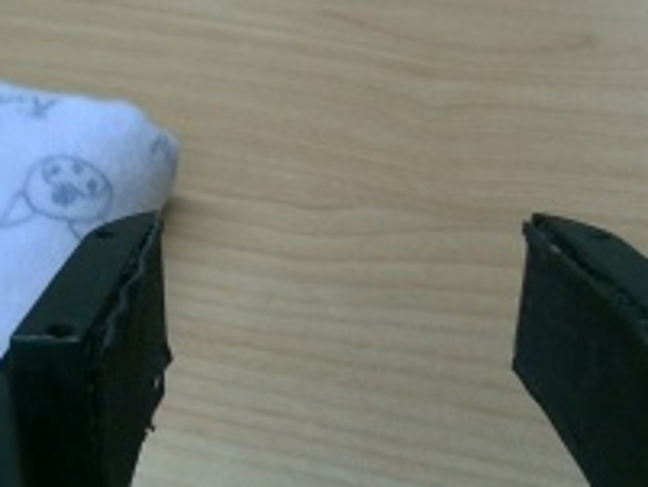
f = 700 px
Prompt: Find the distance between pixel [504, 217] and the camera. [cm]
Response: Seen from the camera, pixel [504, 217] lies at a depth of 19.9cm.

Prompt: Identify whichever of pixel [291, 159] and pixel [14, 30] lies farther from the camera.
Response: Between pixel [14, 30] and pixel [291, 159], the one that lies farther from the camera is pixel [14, 30].

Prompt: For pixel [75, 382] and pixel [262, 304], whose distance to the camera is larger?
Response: Ranking pixel [75, 382] and pixel [262, 304] by depth, the farther comes out as pixel [262, 304].

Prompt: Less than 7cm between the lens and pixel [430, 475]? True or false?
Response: False.

